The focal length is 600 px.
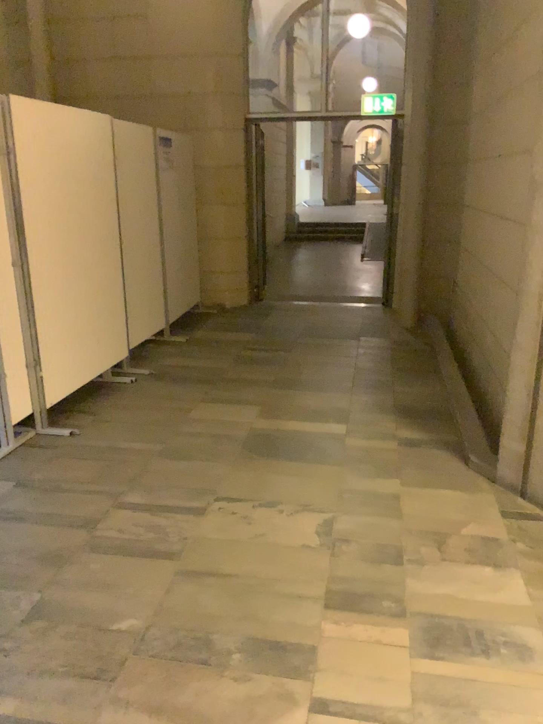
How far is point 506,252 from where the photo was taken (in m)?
3.90

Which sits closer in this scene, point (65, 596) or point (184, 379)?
point (65, 596)

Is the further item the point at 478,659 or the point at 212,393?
the point at 212,393

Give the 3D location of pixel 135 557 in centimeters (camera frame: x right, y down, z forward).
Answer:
(-55, 83, 247)

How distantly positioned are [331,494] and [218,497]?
555 mm

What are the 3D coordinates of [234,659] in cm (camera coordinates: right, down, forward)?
(-11, 98, 194)

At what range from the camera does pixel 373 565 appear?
2406 millimetres

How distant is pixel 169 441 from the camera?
11.7 ft

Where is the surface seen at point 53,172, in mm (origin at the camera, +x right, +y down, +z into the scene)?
(-1315, -1102, 3643)

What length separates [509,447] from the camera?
3.00 meters

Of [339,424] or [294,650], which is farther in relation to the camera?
[339,424]

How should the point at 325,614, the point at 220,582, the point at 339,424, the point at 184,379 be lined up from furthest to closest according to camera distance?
the point at 184,379
the point at 339,424
the point at 220,582
the point at 325,614

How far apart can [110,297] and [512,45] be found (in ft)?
10.6

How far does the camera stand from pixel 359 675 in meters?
1.87

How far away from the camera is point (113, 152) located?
14.5ft

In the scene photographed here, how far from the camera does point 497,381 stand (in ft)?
12.2

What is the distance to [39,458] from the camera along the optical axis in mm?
3342

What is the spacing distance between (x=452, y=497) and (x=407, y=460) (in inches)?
16.5

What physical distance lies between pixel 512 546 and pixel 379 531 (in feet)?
1.81

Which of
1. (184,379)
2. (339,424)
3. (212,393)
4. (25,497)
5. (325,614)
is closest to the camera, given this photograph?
(325,614)

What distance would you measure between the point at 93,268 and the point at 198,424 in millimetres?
1363

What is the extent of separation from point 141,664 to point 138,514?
92 centimetres

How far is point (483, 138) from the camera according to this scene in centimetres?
445
